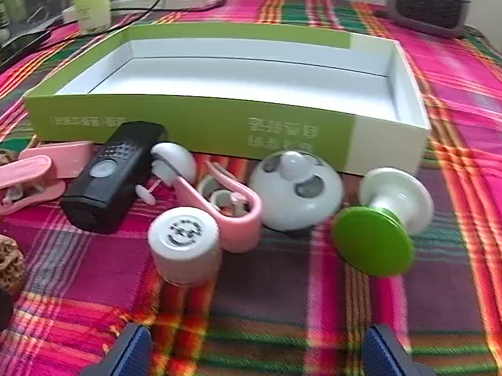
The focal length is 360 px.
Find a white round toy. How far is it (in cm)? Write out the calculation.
Pixel: (300, 190)
Edge pixels: (262, 201), (338, 174)
Apparent span = √((338 - 262)² + (201 - 174)²) = 81 px
Actual span ≈ 3.5 cm
Depth = focal length · actual span / apparent span = 360 · 3.5 / 81 = 15.6 cm
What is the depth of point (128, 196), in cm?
15.6
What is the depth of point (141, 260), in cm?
14.7
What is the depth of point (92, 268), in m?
0.14
